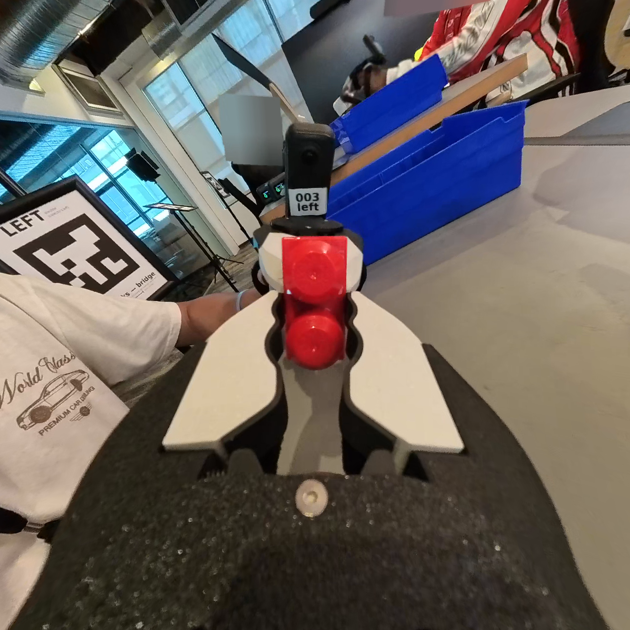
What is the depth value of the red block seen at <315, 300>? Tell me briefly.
Roughly 11.3 cm.
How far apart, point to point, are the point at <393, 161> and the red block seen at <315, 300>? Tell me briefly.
I'd say 53.1 cm.
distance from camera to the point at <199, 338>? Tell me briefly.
Approximately 47.1 cm.
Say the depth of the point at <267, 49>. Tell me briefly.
Roughly 381.7 cm.
